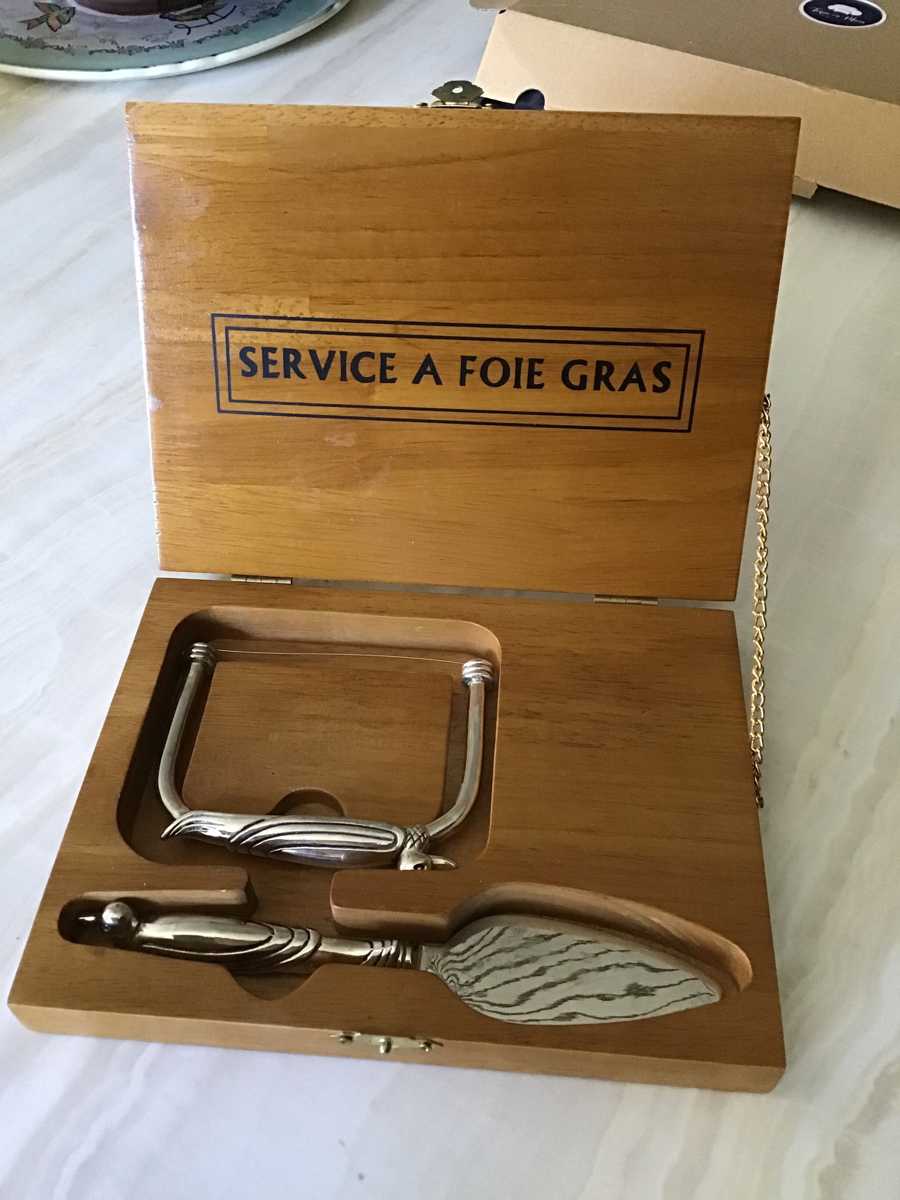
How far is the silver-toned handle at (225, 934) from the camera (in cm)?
34.6
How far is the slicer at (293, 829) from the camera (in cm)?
39.2
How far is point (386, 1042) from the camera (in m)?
0.316
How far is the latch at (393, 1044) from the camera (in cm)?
31.8
